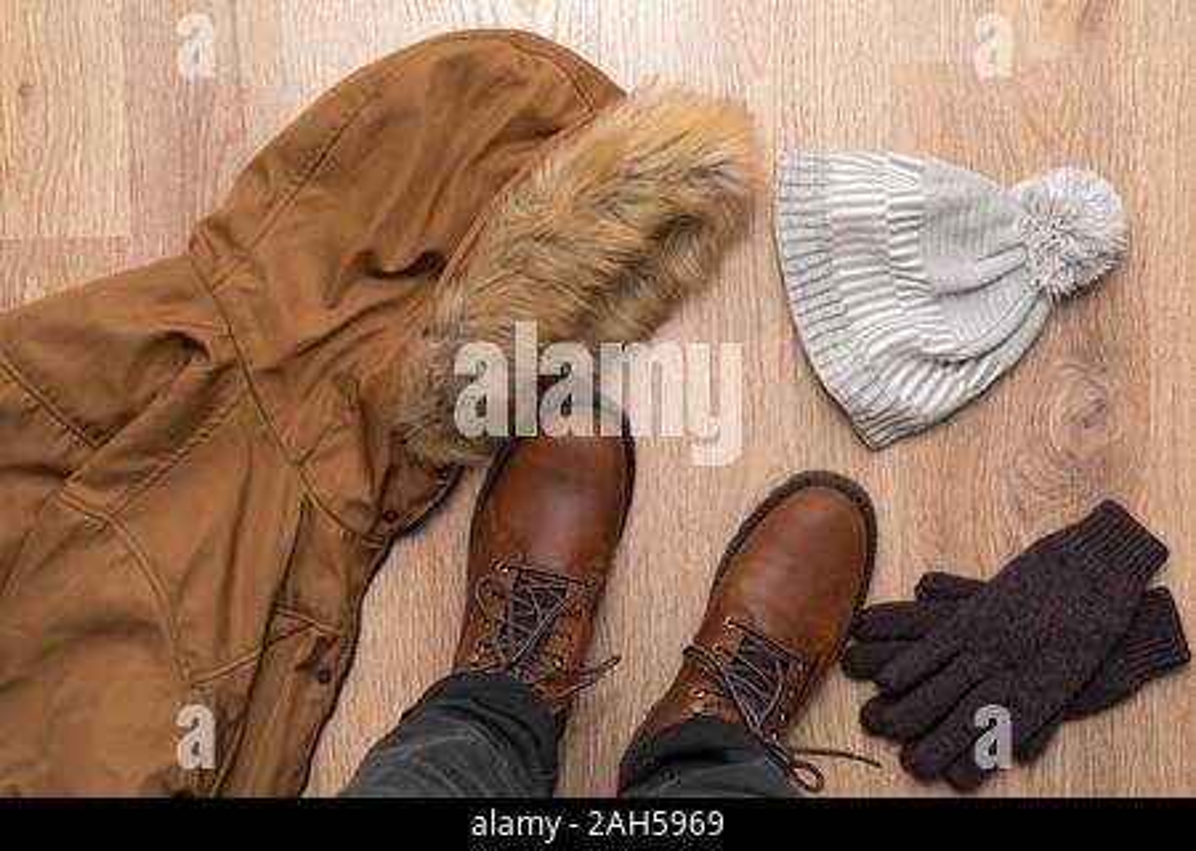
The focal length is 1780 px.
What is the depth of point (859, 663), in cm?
139.4
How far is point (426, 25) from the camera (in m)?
1.41
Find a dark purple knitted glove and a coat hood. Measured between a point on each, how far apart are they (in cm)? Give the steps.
Dark purple knitted glove: at (1016, 642), depth: about 137.2 cm
Coat hood: at (463, 230), depth: about 136.0 cm
Offset in the image plane: about 53.0 cm
Depth offset = 137.2 - 136.0 = 1.2 cm
Distance = sqrt(offset in the image plane^2 + depth offset^2) = sqrt(53.0^2 + 1.2^2) = 53.0 cm
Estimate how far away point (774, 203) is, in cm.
139.4
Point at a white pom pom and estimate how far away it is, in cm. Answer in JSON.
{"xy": [1069, 227], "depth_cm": 136.0}
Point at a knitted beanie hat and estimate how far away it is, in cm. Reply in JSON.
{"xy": [928, 275], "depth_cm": 137.0}
